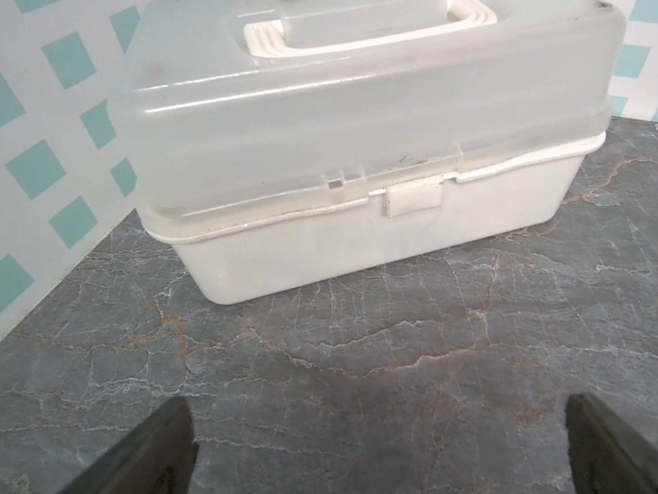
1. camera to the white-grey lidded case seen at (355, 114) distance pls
6.5 inches
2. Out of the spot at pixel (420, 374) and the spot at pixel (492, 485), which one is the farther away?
the spot at pixel (420, 374)
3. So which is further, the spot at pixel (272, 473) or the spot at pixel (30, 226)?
the spot at pixel (30, 226)
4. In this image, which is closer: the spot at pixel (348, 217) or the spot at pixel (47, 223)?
the spot at pixel (348, 217)
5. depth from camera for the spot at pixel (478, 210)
8.7 inches
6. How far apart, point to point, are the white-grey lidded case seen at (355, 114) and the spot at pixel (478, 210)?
4.1 inches
